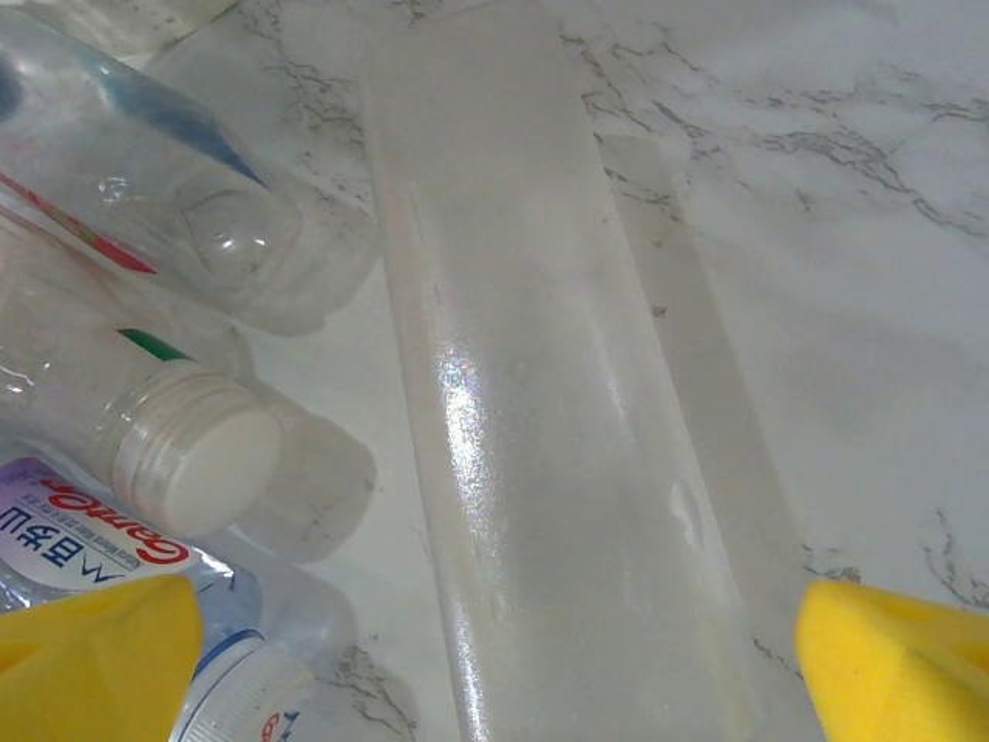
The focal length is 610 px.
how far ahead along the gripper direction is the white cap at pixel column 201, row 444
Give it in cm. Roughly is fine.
Still 5 cm.

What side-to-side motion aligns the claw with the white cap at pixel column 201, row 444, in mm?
It comes to 71 mm to the left.

